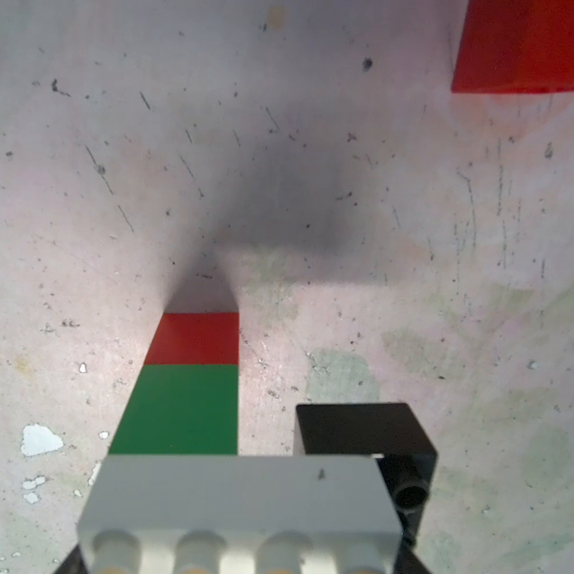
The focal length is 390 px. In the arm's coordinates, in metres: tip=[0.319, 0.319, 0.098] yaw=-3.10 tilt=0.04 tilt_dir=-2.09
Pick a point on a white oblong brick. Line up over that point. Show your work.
White oblong brick: pixel (240, 539)
Where the gripper would land: (228, 359)
Offset right in the picture ~ 0.000 m
Offset up in the picture ~ 0.027 m (measured in the arm's xy plane; from this camera angle, the point appears below the landing spot)
Picture right, in the arm's axes = (cos(yaw), sin(yaw)) = (cos(-3.10), sin(-3.10)) = (-0.999, -0.042)
Picture up, in the arm's axes = (-sin(yaw), cos(yaw)) = (0.042, -0.999)
Move = offset right * picture right + offset up * picture up = 0.000 * (-0.999, -0.042) + 0.027 * (0.042, -0.999) = (0.001, -0.027) m
Goal = tip + move = (0.319, 0.319) + (0.001, -0.027) = (0.320, 0.292) m
Length of the move = sqrt(0.001**2 + (-0.027)**2) = 0.027 m
Lined up before the move (within 0.02 m)? 0.027 >= 0.02, so no
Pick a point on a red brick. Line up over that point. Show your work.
Red brick: pixel (197, 336)
Where the gripper would land: (228, 359)
Offset right in the picture ~ -0.012 m
Offset up in the picture ~ 0.022 m
Picture right, in the arm's axes = (cos(yaw), sin(yaw)) = (cos(-3.10), sin(-3.10)) = (-0.999, -0.042)
Picture up, in the arm's axes = (-sin(yaw), cos(yaw)) = (0.042, -0.999)
Move = offset right * picture right + offset up * picture up = -0.012 * (-0.999, -0.042) + 0.022 * (0.042, -0.999) = (0.013, -0.021) m
Goal = tip + move = (0.319, 0.319) + (0.013, -0.021) = (0.332, 0.298) m
Length of the move = sqrt(0.013**2 + (-0.021)**2) = 0.025 m
Lined up before the move (within 0.02 m)? 0.025 >= 0.02, so no
